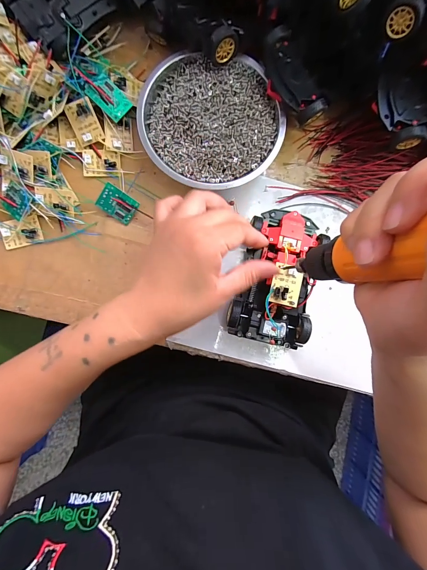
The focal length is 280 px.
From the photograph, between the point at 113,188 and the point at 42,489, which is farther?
the point at 113,188

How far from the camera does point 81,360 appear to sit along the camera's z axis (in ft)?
0.68

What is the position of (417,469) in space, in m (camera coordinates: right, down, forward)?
(0.162, 0.146, 0.219)

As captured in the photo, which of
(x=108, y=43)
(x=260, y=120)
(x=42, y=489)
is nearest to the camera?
(x=42, y=489)

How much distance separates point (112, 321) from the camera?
209 mm

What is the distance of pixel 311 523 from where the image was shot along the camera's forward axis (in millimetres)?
192

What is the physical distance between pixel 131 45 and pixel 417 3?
279mm

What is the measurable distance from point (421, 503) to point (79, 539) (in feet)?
0.86

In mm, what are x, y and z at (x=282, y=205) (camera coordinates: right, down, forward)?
(79, -91, 318)

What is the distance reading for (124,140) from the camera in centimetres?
30.7

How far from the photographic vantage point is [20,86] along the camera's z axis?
0.27 meters

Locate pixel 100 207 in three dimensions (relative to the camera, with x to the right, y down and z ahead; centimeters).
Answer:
(-12.4, -8.5, 30.2)

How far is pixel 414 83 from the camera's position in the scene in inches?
10.47

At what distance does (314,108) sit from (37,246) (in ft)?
1.06

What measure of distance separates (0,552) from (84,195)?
0.29 meters

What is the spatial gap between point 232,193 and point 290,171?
7.6cm

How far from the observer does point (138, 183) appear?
30.9 cm

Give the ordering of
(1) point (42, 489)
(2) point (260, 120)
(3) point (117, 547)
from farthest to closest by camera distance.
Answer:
(2) point (260, 120)
(1) point (42, 489)
(3) point (117, 547)

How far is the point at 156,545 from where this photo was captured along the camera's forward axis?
0.16 metres

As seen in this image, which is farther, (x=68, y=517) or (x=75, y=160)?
(x=75, y=160)

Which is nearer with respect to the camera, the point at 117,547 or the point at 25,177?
the point at 117,547

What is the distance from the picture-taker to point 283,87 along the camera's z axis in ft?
0.86

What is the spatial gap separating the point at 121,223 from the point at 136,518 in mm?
260
